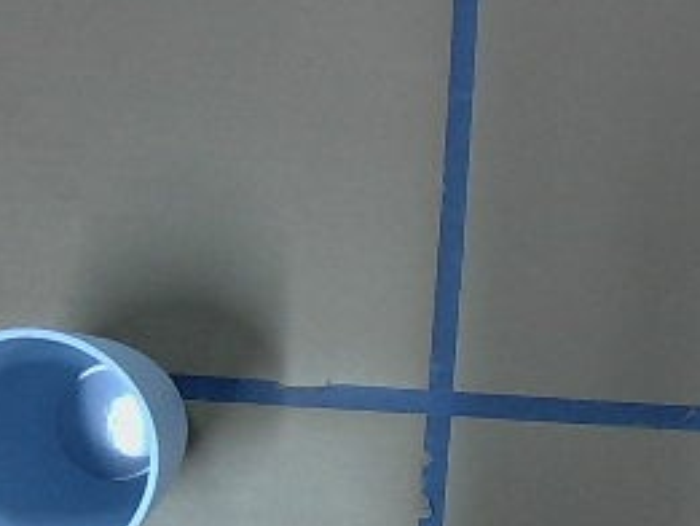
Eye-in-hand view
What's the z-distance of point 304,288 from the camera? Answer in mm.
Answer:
Roughly 495 millimetres
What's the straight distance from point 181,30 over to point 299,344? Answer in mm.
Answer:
Roughly 130 millimetres
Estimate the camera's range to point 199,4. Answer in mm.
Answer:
Roughly 501 millimetres
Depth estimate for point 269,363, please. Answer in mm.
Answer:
Roughly 496 millimetres
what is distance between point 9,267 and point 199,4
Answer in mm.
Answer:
Roughly 126 millimetres
